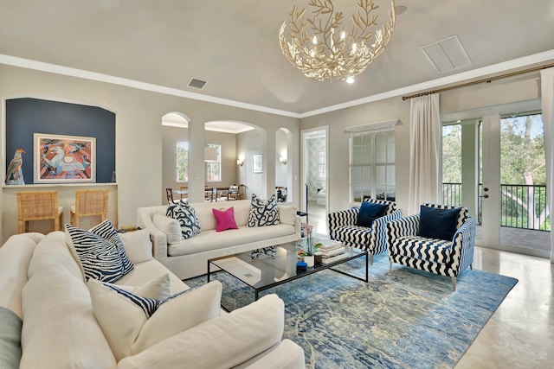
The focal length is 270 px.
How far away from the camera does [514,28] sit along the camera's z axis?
3.44m

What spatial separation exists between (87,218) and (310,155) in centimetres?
814

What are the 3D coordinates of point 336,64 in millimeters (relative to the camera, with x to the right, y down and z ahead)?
(576, -1169, 2635)

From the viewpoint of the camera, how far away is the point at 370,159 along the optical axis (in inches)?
232

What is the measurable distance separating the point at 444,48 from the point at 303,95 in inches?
110

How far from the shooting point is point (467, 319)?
234 centimetres

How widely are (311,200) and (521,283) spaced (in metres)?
8.16

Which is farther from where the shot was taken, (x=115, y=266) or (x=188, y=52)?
(x=188, y=52)

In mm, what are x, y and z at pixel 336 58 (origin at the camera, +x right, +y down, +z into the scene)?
(561, -1197, 2568)

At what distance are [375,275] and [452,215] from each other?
48.8 inches

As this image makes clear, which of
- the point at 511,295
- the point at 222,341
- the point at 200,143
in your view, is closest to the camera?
the point at 222,341

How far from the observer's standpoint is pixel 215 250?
3299 mm

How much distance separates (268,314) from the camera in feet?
3.43

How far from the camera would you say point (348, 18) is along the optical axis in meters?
3.55

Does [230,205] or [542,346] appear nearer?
[542,346]

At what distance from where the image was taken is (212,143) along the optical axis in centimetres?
1012

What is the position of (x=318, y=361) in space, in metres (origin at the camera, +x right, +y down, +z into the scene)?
(0.28, 1.20, 1.83)

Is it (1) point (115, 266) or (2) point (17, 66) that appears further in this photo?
(2) point (17, 66)

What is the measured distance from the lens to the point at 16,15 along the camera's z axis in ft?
10.6

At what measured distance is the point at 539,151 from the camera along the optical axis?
402 cm

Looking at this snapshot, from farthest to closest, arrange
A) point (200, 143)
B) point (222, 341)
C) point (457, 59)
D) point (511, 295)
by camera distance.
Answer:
point (200, 143)
point (457, 59)
point (511, 295)
point (222, 341)

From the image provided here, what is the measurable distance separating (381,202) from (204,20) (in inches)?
145

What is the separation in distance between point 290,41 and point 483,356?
4.22m
